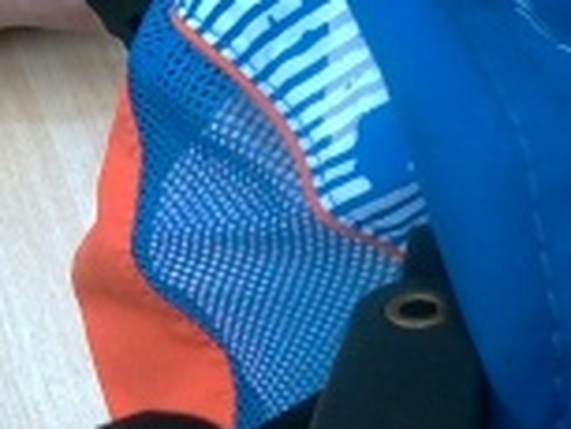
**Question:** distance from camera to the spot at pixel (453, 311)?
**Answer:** 7.5 centimetres

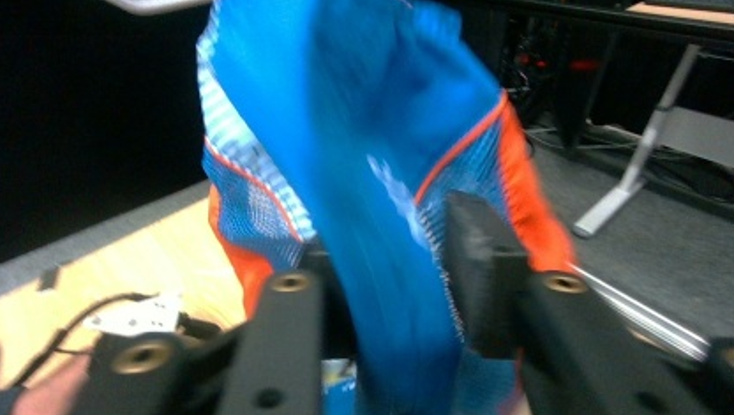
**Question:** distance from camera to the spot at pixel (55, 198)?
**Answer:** 125.0 centimetres

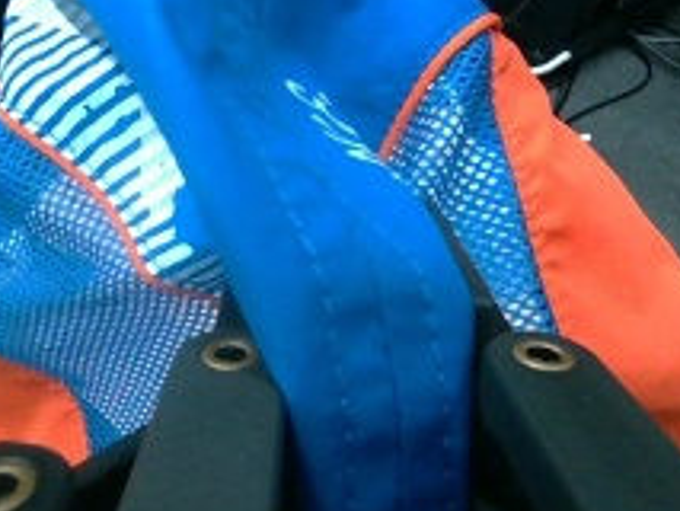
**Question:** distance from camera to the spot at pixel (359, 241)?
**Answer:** 7.7 centimetres

